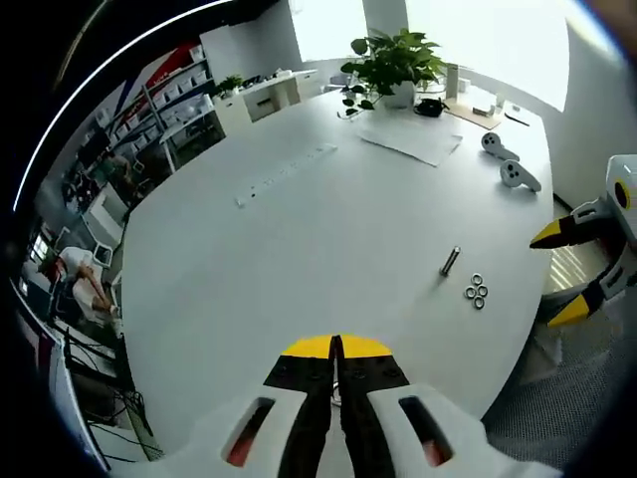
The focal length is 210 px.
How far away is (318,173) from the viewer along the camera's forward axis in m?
0.470

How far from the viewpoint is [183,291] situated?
1.073ft

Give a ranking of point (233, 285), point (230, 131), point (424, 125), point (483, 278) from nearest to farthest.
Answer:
point (483, 278), point (233, 285), point (424, 125), point (230, 131)

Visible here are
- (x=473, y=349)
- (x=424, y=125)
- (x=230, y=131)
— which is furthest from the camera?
(x=230, y=131)

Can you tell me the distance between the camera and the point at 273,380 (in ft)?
0.205

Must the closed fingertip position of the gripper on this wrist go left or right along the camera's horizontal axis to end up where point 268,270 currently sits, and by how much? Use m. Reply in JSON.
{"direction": "left", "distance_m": 0.102}

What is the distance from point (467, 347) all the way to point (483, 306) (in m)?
0.065

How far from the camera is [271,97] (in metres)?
3.085

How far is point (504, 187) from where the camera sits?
361 millimetres

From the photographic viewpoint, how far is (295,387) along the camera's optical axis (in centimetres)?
6.0

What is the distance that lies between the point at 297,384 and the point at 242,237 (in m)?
0.366

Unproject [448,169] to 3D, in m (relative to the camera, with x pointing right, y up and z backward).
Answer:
(0.272, 0.168, -0.419)

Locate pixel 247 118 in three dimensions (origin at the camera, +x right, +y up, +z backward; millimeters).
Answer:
(-1159, 1679, -2335)

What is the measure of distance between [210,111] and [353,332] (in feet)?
9.884

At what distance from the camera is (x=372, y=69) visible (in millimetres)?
568

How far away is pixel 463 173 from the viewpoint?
0.404m

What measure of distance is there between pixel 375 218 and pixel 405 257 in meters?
0.092

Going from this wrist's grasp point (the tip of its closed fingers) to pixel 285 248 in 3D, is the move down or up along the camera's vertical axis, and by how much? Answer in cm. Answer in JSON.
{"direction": "up", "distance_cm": 3.9}

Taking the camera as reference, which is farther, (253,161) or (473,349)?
(253,161)

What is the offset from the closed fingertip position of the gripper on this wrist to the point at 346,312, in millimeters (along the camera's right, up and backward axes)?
(22, -43, -144)

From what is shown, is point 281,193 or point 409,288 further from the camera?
point 281,193

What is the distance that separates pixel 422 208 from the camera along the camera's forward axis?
357mm

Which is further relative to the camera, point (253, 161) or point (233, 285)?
point (253, 161)

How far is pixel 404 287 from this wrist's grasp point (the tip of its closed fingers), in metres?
0.183

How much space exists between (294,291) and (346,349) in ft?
0.726

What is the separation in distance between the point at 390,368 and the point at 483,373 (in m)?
0.235

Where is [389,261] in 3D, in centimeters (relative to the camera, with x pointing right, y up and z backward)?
(8.5, -3.0, -30.5)
